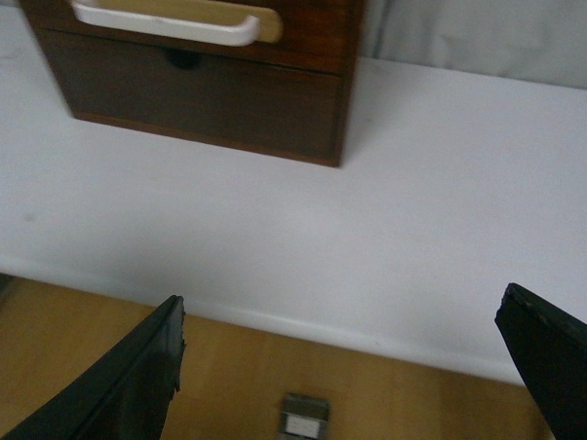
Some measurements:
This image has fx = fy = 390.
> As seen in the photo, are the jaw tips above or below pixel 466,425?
Above.
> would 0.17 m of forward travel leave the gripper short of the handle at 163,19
Yes.
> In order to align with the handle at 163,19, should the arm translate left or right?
left
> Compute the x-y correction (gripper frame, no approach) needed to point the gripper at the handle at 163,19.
0.120 m to the left, then 0.047 m up.
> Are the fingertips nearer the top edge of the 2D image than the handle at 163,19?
No.
